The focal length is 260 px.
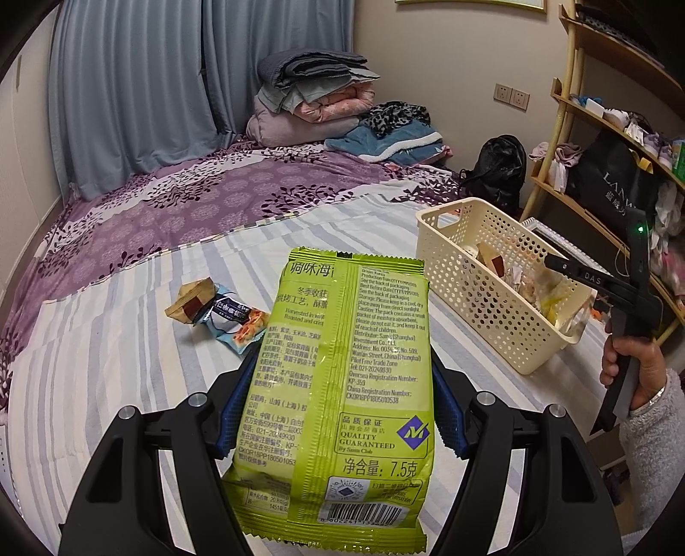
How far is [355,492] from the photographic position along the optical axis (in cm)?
6.0

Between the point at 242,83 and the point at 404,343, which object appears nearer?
the point at 404,343

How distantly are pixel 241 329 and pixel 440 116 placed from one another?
54.21 inches

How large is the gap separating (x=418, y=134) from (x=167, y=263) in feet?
4.032

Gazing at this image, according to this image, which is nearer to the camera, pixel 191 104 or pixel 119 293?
pixel 119 293

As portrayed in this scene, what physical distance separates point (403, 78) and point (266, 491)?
1685 millimetres

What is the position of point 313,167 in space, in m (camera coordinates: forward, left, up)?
(1.015, 0.107, 0.465)

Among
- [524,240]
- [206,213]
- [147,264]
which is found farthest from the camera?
[206,213]

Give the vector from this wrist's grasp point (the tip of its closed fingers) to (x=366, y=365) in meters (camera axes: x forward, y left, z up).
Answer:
(-0.044, -0.009, 0.006)

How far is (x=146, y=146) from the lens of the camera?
37.83 inches

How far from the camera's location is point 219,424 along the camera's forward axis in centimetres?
6.3

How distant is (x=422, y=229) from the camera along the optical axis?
14.23 inches

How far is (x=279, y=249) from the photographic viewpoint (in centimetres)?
49.2

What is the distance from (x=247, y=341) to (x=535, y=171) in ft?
3.011

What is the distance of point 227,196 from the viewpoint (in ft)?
2.654

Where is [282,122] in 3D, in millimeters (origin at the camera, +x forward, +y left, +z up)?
(1135, 285, 791)

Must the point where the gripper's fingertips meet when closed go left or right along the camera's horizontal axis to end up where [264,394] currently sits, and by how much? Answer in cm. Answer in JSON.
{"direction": "left", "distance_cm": 2.4}

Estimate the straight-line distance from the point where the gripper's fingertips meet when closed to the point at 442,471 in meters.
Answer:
0.206

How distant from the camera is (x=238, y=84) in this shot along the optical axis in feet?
3.559

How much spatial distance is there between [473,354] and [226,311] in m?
0.328

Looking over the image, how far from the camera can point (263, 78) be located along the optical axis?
1.095m

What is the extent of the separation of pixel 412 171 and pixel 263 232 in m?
0.765

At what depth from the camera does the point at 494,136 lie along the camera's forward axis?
92.1 centimetres

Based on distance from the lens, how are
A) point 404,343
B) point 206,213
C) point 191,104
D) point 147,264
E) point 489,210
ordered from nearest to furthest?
1. point 404,343
2. point 489,210
3. point 147,264
4. point 206,213
5. point 191,104

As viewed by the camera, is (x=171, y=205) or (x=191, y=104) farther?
(x=191, y=104)

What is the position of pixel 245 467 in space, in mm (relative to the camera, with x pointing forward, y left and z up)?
(63, 29, -58)

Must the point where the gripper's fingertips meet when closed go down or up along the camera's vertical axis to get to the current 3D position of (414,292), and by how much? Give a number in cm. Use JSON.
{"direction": "up", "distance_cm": 2.9}
